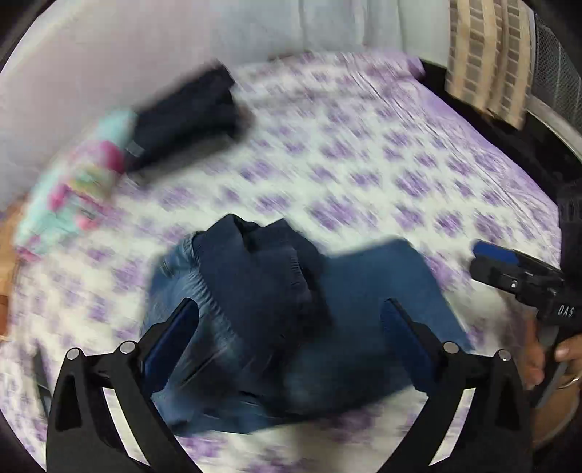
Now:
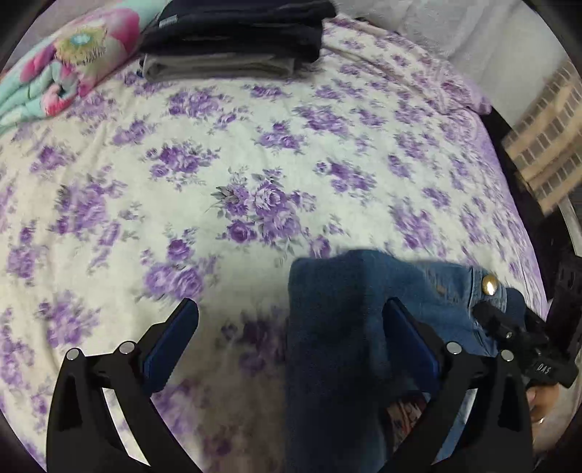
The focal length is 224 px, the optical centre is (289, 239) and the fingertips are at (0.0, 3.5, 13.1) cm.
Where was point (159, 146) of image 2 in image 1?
[165, 232]
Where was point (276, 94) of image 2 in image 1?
[224, 165]
